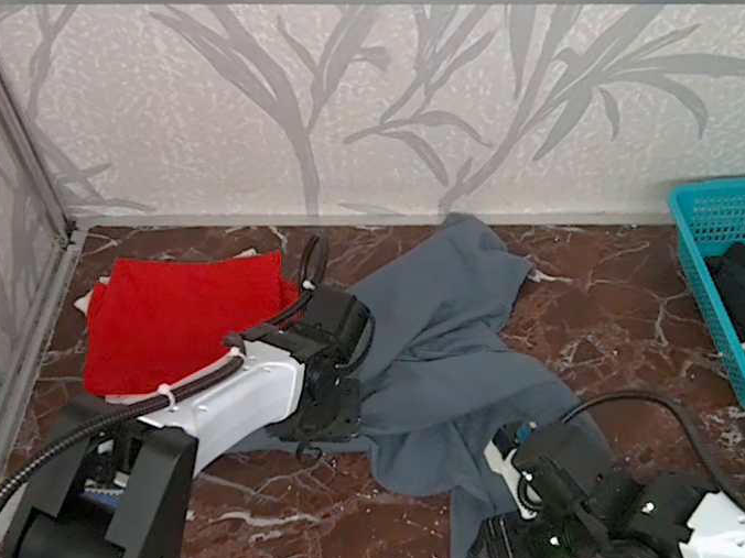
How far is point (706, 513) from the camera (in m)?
0.59
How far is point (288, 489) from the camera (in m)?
0.96
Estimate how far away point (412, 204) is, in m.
1.27
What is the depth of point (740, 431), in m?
1.01
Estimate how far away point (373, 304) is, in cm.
112.6
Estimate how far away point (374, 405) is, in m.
1.01
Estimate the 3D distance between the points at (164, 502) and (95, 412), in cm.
7.8
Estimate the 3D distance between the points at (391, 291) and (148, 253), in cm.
37.4
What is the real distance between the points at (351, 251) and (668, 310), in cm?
46.4
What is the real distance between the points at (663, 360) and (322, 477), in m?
0.47
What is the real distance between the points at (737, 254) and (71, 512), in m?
0.98
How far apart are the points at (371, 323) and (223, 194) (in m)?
0.51
